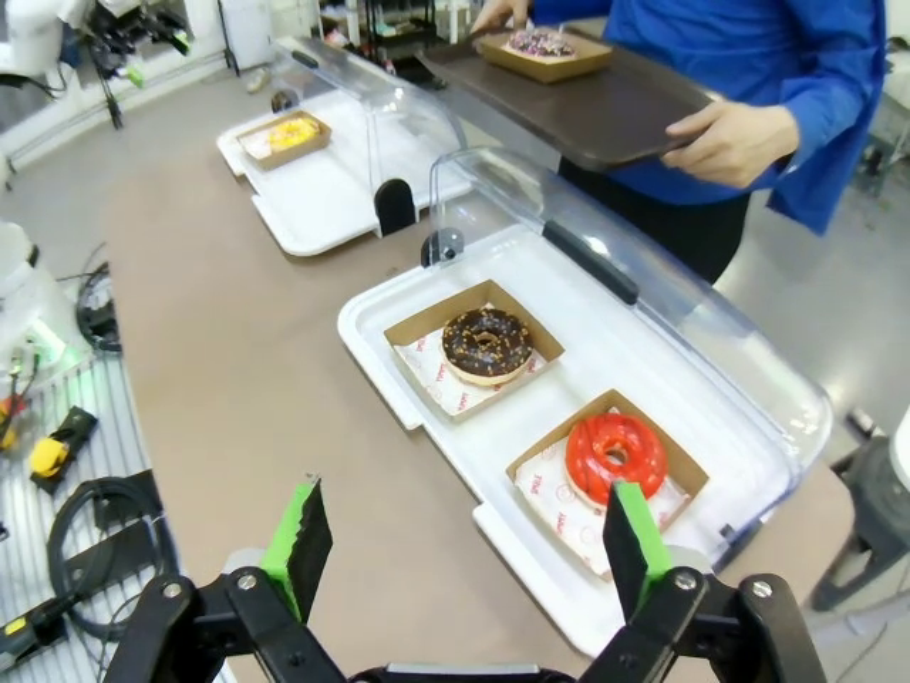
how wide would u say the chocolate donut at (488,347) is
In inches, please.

3.5 in

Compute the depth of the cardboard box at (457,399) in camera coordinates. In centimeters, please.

50.9 cm

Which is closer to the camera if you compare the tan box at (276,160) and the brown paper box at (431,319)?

The brown paper box

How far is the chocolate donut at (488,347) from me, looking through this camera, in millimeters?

520 mm

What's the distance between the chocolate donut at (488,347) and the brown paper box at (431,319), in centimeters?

7.5 cm

